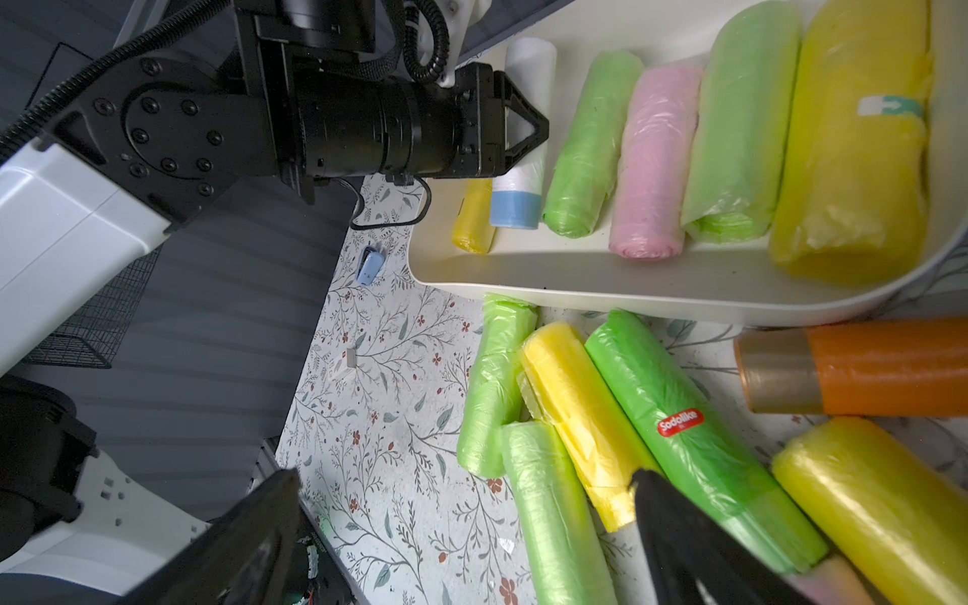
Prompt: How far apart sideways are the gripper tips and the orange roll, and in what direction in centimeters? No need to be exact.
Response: 18 cm to the right

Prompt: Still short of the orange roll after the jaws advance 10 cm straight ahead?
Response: no

